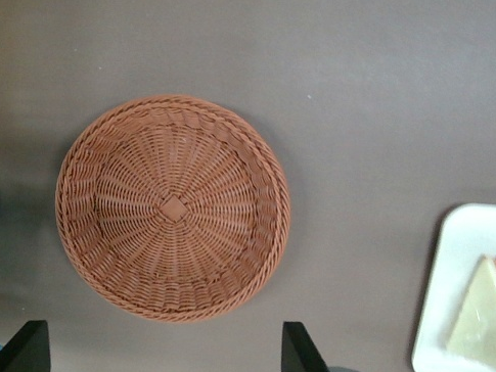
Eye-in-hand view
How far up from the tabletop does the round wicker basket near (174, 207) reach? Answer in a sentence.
I'd say 5.9 cm.
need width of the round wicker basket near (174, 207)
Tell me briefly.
Something like 29.0 cm.
